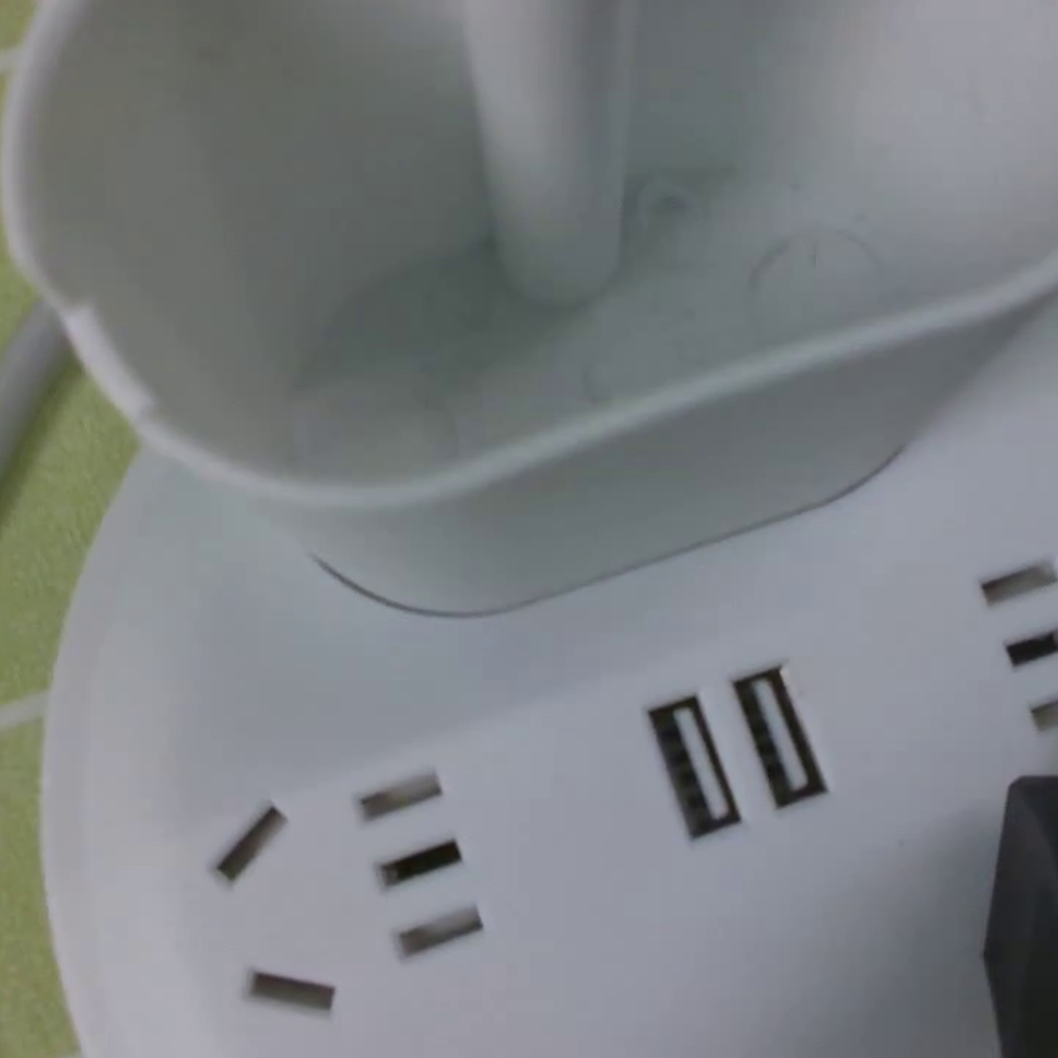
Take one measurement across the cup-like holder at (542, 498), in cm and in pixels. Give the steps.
Real span ≈ 5.7 cm
Edges: (52, 304), (1042, 304)
Span in the image = 1042 − 52 = 990 px
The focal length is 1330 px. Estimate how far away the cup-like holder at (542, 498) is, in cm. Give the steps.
Distance = focal length × real span ÷ span in the image = 1330 × 5.7 ÷ 990 = 7.7 cm
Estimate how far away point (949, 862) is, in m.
0.124
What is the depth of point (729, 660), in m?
0.126
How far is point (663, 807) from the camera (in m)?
0.124
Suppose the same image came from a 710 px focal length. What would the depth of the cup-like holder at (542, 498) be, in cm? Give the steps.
Distance = focal length × real span ÷ span in the image = 710 × 5.7 ÷ 990 = 4.1 cm
